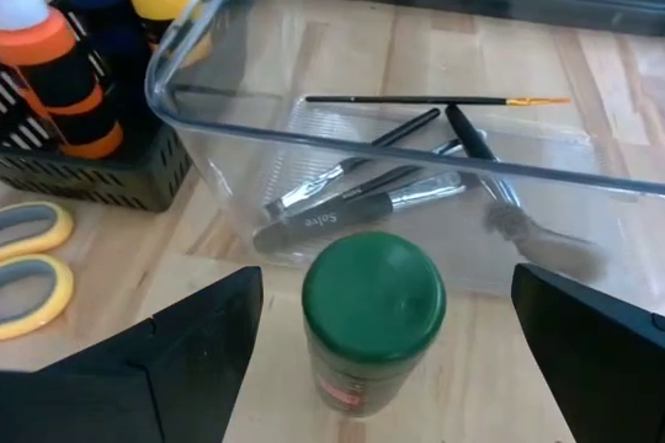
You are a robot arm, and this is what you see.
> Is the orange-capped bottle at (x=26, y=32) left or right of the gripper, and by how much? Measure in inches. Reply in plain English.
Taken left-right from the claw, the orange-capped bottle at (x=26, y=32) is located 6.1 in left.
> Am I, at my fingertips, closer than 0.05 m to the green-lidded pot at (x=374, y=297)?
yes
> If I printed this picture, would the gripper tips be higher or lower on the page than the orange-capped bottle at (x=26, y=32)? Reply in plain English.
In the picture, the gripper tips appear lower than the orange-capped bottle at (x=26, y=32).
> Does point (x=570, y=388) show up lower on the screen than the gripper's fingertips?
Yes.
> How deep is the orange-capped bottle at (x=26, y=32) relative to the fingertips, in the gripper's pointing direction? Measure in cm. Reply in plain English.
The approach depth from the fingertips to the orange-capped bottle at (x=26, y=32) is about 9.4 cm.
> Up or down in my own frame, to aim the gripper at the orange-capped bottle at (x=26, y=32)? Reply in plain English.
In the gripper frame, the vertical direction toward the orange-capped bottle at (x=26, y=32) is up.
